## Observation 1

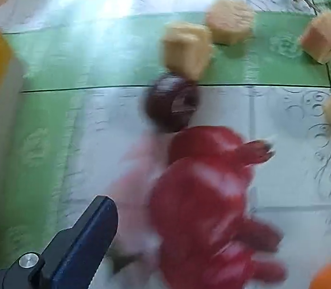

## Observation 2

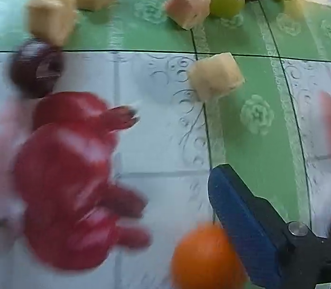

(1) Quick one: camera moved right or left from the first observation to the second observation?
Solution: Right
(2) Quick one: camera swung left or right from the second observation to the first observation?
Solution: Left
